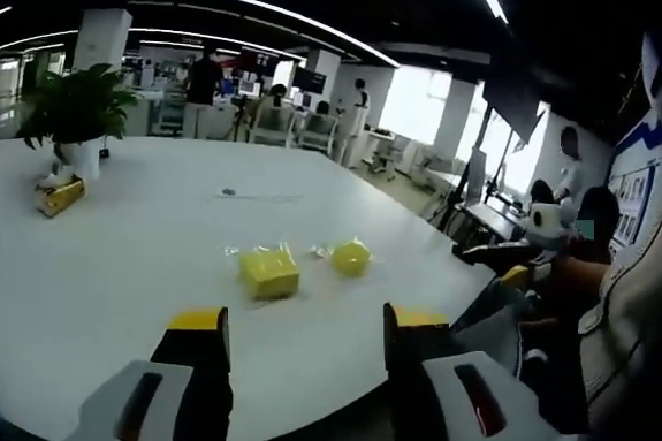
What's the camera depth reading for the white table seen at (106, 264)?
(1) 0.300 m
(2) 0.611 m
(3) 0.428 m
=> 1
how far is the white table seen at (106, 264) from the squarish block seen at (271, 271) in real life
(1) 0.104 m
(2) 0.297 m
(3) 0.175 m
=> 2
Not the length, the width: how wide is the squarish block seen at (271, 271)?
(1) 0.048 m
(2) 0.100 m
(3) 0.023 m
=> 2
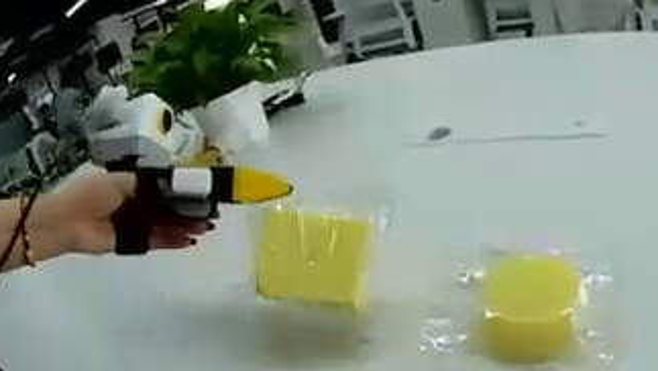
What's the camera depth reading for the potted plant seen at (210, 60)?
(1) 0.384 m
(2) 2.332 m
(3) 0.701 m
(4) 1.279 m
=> 3
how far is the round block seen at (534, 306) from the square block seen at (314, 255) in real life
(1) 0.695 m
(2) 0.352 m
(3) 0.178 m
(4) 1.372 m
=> 3
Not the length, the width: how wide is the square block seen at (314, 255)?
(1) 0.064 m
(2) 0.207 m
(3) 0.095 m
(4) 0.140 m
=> 3
